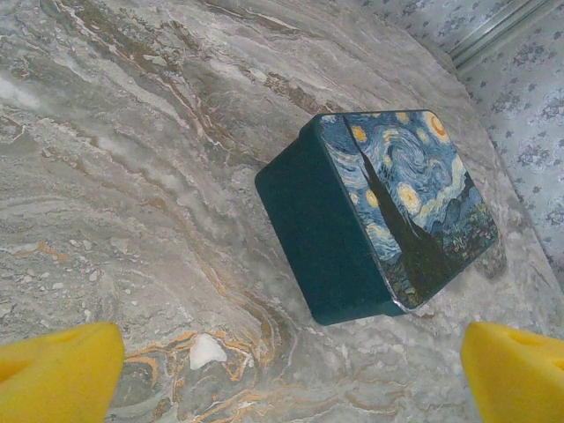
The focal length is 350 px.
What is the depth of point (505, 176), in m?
0.582
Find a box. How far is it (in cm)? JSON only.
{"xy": [388, 211], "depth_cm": 21.3}
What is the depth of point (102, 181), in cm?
19.5
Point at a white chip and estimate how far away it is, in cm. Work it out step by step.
Location: (208, 351)
Opposite edges: (190, 354), (220, 345)
Size in pixels = sqrt((220 - 190)^2 + (354 - 345)^2) = 31 px
Actual size: about 1.8 cm
Depth = focal length * actual size / size in pixels = 350 * 1.8 / 31 = 20.3 cm
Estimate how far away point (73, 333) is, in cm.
8.2
